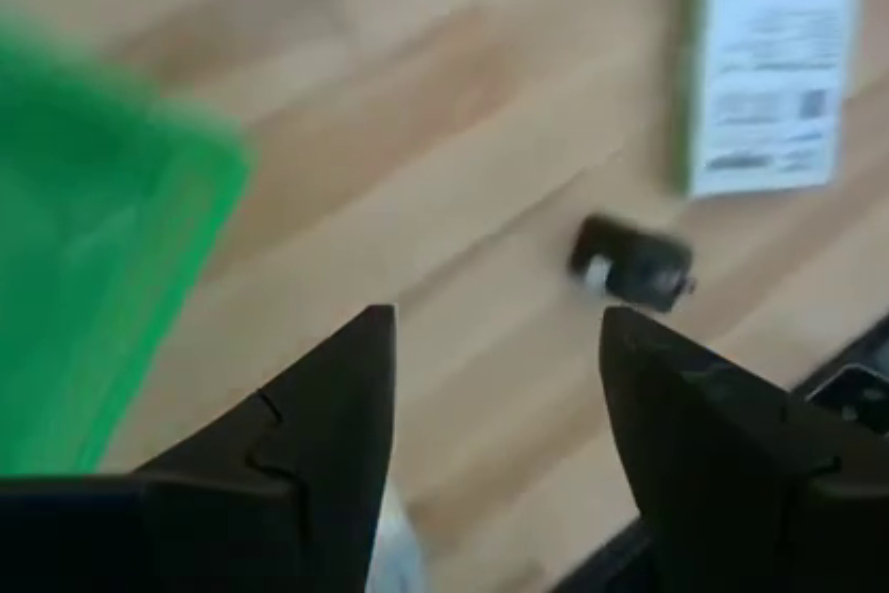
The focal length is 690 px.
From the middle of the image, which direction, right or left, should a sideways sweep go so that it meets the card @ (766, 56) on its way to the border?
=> Right
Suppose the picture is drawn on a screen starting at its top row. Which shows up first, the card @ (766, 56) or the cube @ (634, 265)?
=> The card
